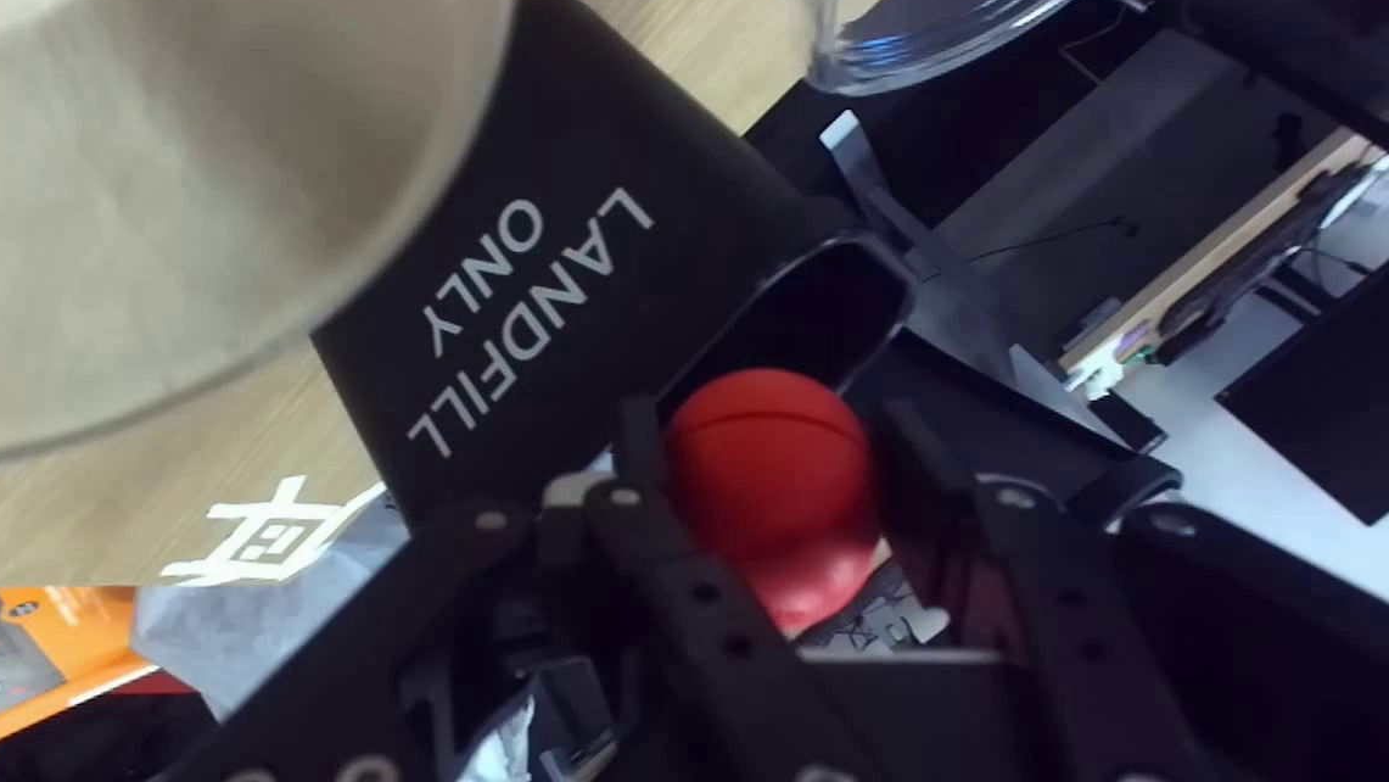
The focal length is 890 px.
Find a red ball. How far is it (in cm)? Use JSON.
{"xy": [763, 436], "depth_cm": 15.1}
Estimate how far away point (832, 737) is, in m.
0.074
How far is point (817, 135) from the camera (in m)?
1.994
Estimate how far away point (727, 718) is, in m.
0.076
